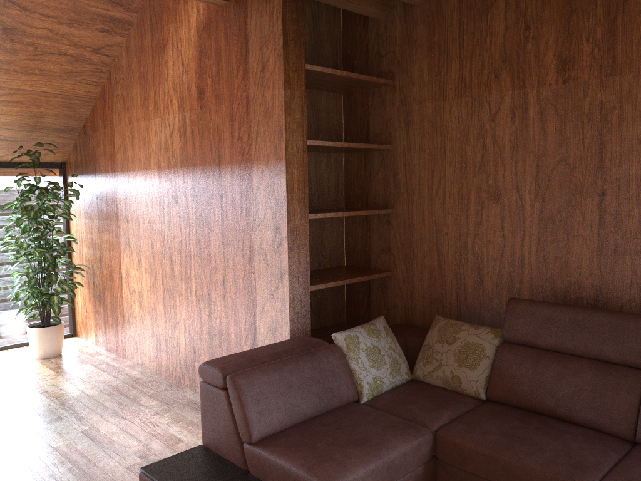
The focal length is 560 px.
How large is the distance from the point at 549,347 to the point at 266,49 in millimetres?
1949

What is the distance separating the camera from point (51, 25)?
3514 mm

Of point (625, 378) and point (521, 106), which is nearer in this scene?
point (625, 378)

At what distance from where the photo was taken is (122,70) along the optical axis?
3.93 meters

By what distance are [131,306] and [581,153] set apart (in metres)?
3.19

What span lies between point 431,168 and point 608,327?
1275mm

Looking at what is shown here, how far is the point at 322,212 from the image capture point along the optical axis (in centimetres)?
309

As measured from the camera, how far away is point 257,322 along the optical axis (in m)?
3.01

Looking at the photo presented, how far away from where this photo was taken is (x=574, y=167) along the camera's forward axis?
8.43 feet

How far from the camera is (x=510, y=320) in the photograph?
2604 mm

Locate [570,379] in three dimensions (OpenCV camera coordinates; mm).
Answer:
(1010, 570, 2327)

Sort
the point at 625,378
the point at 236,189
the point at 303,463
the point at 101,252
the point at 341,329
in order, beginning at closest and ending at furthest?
1. the point at 303,463
2. the point at 625,378
3. the point at 236,189
4. the point at 341,329
5. the point at 101,252

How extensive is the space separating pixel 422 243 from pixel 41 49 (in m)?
2.78

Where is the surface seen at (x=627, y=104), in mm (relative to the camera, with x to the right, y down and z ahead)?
(1282, -597, 2388)

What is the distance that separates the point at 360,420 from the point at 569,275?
3.94 feet

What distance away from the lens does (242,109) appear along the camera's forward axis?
2.96 meters

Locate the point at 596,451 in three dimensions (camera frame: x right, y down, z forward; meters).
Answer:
(0.98, 0.76, 2.04)

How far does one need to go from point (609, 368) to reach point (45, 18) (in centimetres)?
367

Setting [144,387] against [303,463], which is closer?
[303,463]

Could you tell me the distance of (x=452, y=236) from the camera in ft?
10.1

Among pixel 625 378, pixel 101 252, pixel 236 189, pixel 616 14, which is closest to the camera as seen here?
pixel 625 378

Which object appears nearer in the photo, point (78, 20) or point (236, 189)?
point (236, 189)

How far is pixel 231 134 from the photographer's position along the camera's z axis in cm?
305
